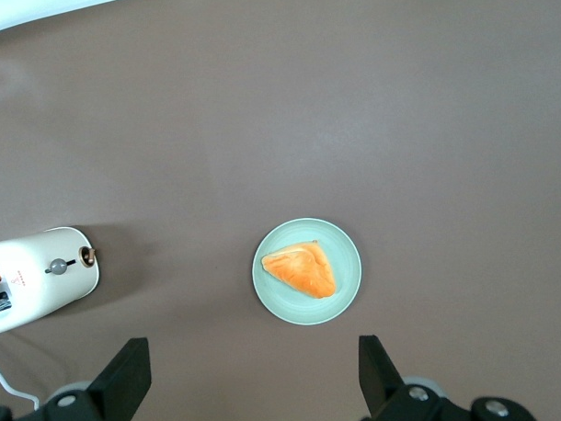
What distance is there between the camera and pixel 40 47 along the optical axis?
0.64m

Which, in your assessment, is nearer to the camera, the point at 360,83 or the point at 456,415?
the point at 456,415

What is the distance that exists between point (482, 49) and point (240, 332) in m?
0.69

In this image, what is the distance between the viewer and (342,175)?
0.66 m

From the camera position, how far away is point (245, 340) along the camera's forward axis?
0.68 meters

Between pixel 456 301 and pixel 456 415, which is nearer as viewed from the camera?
pixel 456 415

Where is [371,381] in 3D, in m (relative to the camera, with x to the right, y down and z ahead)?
(0.031, 0.059, 0.120)

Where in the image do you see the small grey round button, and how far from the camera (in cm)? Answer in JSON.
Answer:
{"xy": [60, 264], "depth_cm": 52.8}

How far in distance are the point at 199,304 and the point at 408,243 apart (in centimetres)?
41.5

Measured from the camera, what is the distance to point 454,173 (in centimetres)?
66.0

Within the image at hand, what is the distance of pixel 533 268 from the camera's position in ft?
2.21

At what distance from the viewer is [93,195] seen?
0.66 metres

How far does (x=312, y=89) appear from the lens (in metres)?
0.65

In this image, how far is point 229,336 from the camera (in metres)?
0.68

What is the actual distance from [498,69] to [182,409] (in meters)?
0.88

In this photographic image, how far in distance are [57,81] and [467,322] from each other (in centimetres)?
89.7

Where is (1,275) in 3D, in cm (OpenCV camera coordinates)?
(-40.7, 9.5, 51.0)

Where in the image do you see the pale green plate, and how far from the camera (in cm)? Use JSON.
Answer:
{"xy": [340, 290], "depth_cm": 66.0}
